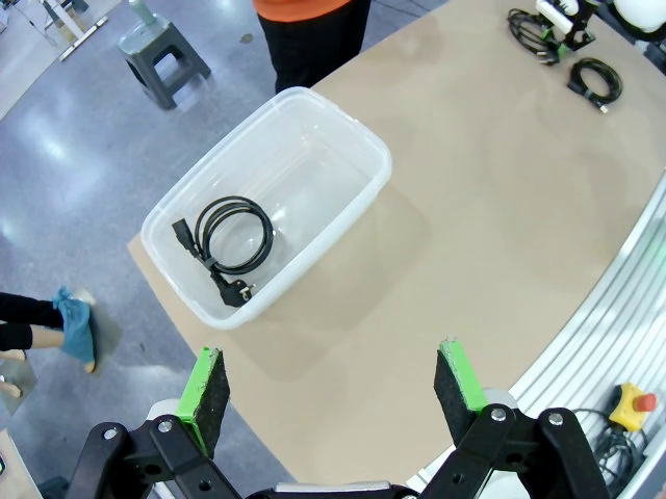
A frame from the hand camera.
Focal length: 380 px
[request] Tell me the distance from the camera to the spot at pixel (x=153, y=133).
[reply] Around 1.80m.
[request] how far away is the spot at pixel (x=4, y=236) from the camera in this shot
[reply] Around 1.80m.
[request] Relative to the camera, is the spot at pixel (x=14, y=273) farther off than the spot at pixel (x=30, y=404)? Return a boolean.
[reply] True
